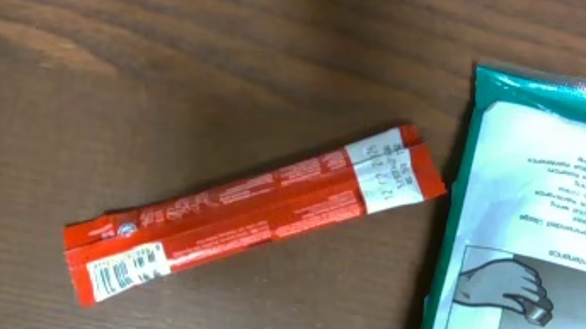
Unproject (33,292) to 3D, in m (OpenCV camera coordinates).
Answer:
(-0.109, 0.053, 0.221)

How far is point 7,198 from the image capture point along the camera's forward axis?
227 millimetres

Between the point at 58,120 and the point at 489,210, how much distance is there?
7.17 inches

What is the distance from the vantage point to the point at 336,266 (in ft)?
0.768

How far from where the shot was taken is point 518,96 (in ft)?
0.794

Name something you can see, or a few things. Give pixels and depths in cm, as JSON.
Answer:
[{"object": "red stick packet", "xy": [254, 213], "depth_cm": 22.7}]

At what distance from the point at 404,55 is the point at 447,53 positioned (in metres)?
0.019

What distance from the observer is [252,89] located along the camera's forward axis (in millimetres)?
245

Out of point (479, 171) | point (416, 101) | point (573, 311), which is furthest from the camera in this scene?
point (416, 101)

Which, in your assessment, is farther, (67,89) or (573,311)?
(67,89)

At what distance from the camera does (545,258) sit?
0.686ft

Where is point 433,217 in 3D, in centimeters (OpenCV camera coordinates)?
(6.0, 2.3, 24.2)

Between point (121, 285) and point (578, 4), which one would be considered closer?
point (121, 285)

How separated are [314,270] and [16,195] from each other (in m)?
0.131

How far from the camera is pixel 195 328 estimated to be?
0.735 feet

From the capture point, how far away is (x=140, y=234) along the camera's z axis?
22.5 cm

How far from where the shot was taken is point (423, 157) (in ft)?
0.780

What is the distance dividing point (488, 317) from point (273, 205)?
9.2 centimetres
